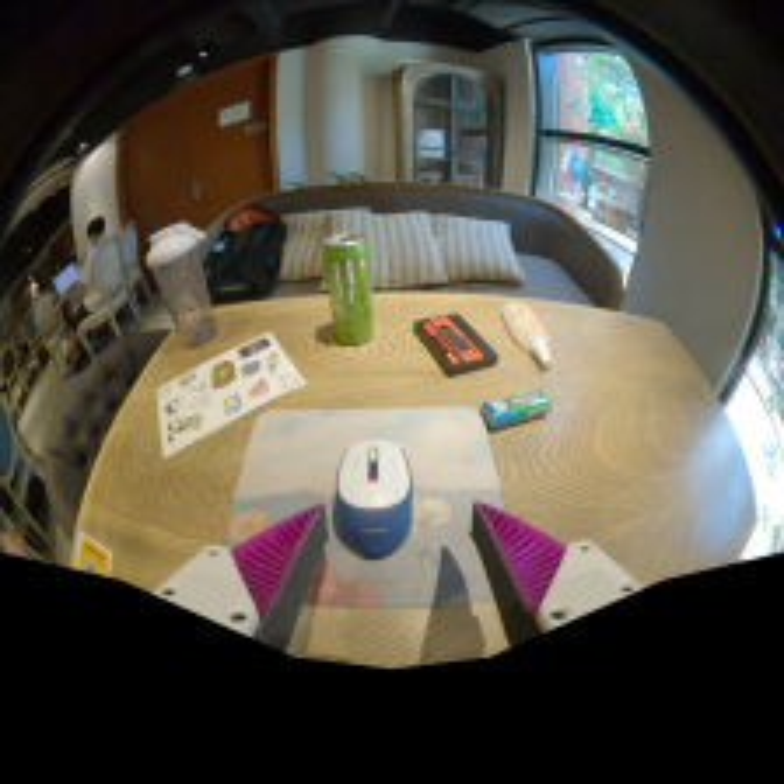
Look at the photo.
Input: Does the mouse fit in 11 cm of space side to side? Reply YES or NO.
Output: YES.
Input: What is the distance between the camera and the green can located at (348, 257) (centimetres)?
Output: About 34.6 cm.
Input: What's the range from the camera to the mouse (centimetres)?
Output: About 23.3 cm.
